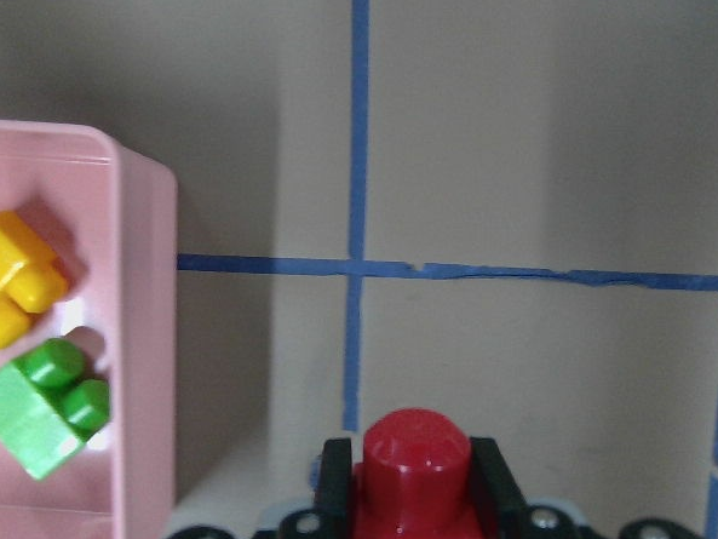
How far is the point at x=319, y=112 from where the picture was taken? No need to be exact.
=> 331 millimeters.
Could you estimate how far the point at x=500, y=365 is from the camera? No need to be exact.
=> 349 millimeters.
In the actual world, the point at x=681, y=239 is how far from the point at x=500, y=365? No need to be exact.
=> 133 millimeters.
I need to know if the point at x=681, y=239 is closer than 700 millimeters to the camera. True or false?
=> True.
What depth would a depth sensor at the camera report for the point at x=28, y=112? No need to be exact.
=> 332 millimeters.
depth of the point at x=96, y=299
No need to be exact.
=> 342 millimeters.
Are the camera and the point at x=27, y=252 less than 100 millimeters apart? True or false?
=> False.
